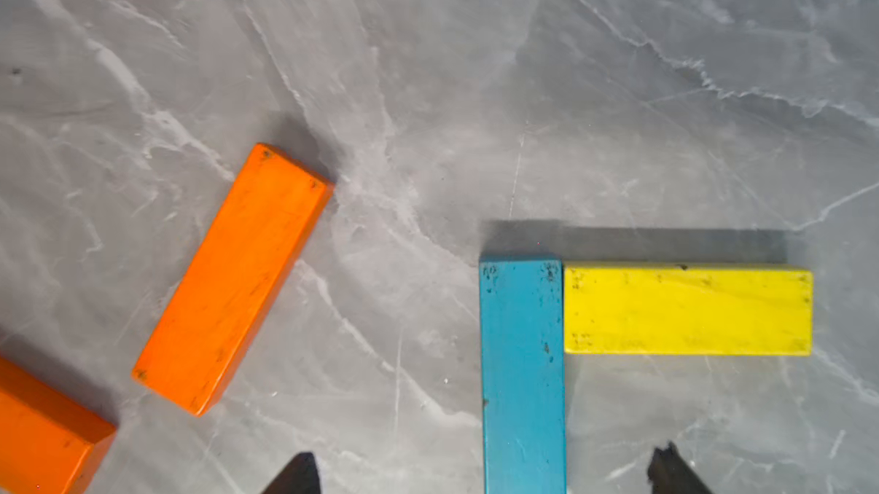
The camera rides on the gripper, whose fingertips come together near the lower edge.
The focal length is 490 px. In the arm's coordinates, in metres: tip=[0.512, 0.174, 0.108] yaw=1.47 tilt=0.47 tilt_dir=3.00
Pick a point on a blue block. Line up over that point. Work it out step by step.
Blue block: pixel (519, 285)
Going straight down, the gripper lands at: (486, 356)
Offset right in the image ≈ 0.012 m
Offset up in the image ≈ 0.023 m
Image right, in the arm's axes = (cos(yaw), sin(yaw)) = (cos(1.47), sin(1.47)) = (0.101, 0.995)
Image up, in the arm's axes = (-sin(yaw), cos(yaw)) = (-0.995, 0.101)
Move = offset right × image right + offset up × image up = 0.012 × (0.101, 0.995) + 0.023 × (-0.995, 0.101) = (-0.022, 0.014) m
Target = tip + move = (0.512, 0.174) + (-0.022, 0.014) = (0.490, 0.188) m
Length of the move = √((-0.022)² + 0.014²) = 0.026 m
Lined up before moving (within 0.02 m)? 0.026 ≥ 0.02, so no
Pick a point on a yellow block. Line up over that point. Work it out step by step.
Yellow block: pixel (635, 310)
Going straight down, the gripper lands at: (486, 356)
Offset right in the image ≈ 0.053 m
Offset up in the image ≈ 0.015 m
Image right, in the arm's axes = (cos(yaw), sin(yaw)) = (cos(1.47), sin(1.47)) = (0.101, 0.995)
Image up, in the arm's axes = (-sin(yaw), cos(yaw)) = (-0.995, 0.101)
Move = offset right × image right + offset up × image up = 0.053 × (0.101, 0.995) + 0.015 × (-0.995, 0.101) = (-0.010, 0.054) m
Target = tip + move = (0.512, 0.174) + (-0.010, 0.054) = (0.502, 0.228) m
Length of the move = √((-0.010)² + 0.054²) = 0.055 m
Lined up before moving (within 0.02 m)? 0.055 ≥ 0.02, so no
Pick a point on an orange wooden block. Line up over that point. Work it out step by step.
Orange wooden block: pixel (262, 227)
Going straight down, the gripper lands at: (486, 356)
Offset right in the image ≈ -0.080 m
Offset up in the image ≈ 0.042 m
Image right, in the arm's axes = (cos(yaw), sin(yaw)) = (cos(1.47), sin(1.47)) = (0.101, 0.995)
Image up, in the arm's axes = (-sin(yaw), cos(yaw)) = (-0.995, 0.101)
Move = offset right × image right + offset up × image up = -0.080 × (0.101, 0.995) + 0.042 × (-0.995, 0.101) = (-0.050, -0.075) m
Target = tip + move = (0.512, 0.174) + (-0.050, -0.075) = (0.462, 0.099) m
Length of the move = √((-0.050)² + (-0.075)²) = 0.090 m
Lined up before moving (within 0.02 m)? 0.090 ≥ 0.02, so no
